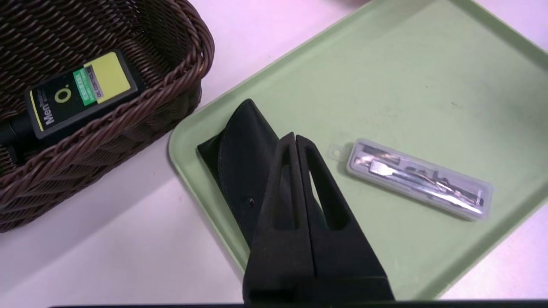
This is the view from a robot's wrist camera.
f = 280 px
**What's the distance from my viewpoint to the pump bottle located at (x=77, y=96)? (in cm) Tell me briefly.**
Approximately 26 cm.

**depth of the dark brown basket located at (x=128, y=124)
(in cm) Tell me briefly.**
Approximately 20 cm.

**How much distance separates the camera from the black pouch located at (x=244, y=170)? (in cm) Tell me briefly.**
Approximately 24 cm.

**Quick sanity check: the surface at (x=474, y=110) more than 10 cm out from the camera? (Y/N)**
Y

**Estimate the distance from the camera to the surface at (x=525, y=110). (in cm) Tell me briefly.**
Around 28 cm.

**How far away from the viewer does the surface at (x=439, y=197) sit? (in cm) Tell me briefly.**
Maybe 25 cm.

